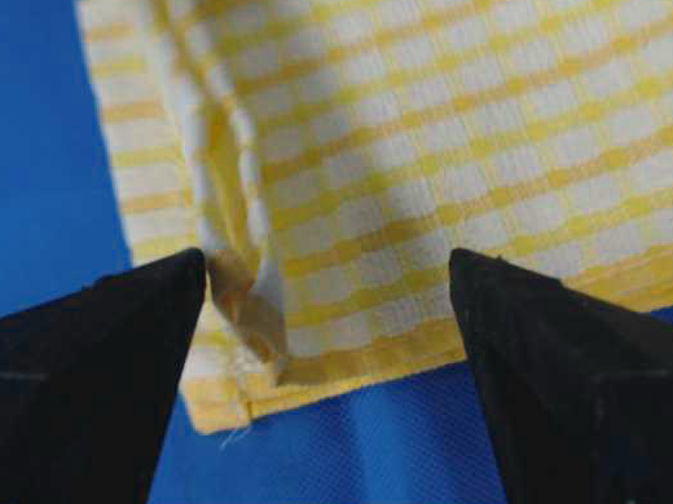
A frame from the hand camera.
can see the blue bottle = no
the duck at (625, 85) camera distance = no duck in this image
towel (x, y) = (470, 113)
